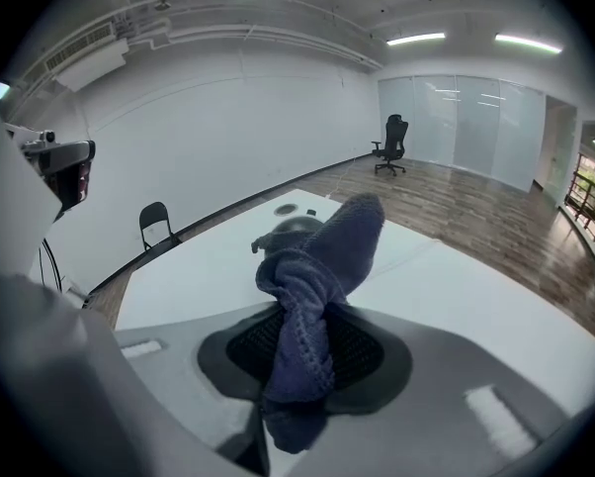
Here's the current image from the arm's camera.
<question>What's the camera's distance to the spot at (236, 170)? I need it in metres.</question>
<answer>about 2.298m</answer>
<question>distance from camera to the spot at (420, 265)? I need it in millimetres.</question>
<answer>about 175mm</answer>
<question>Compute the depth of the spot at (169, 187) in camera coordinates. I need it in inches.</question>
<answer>about 72.8in</answer>
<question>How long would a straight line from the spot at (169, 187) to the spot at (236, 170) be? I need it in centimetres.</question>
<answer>about 111.4cm</answer>
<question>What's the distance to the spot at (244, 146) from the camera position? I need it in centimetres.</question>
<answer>about 218.2cm</answer>
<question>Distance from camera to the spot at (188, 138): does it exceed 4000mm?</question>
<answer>no</answer>
